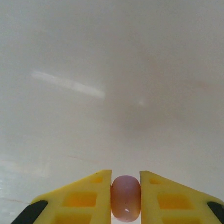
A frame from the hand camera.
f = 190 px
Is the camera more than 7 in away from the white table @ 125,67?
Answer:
nope
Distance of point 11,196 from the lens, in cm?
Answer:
about 17.0 cm
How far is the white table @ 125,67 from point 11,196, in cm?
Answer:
about 15.3 cm
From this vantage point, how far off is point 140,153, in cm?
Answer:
about 11.9 cm
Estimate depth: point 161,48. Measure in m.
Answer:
about 0.084 m
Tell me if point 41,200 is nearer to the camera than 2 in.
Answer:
nope
